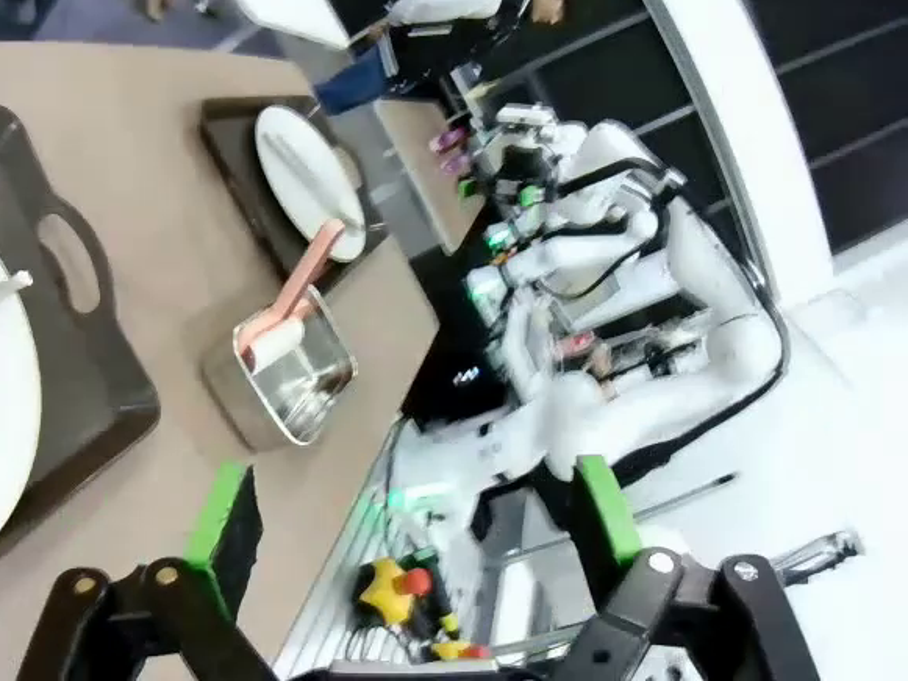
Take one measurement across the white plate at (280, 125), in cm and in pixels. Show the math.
Physical span: about 26.3 cm
Edge pixels: (267, 108), (353, 258)
Span in the image = sqrt((353 - 267)^2 + (258 - 108)^2) = 173 px
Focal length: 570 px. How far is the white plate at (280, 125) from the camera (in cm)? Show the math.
Depth = focal length * physical span / span in the image = 570 * 26.3 / 173 = 86.7 cm
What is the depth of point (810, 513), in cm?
215.0
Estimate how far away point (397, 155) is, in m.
1.848
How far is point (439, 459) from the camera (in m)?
1.008
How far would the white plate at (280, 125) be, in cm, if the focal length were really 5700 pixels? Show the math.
Depth = focal length * physical span / span in the image = 5700 * 26.3 / 173 = 866.5 cm
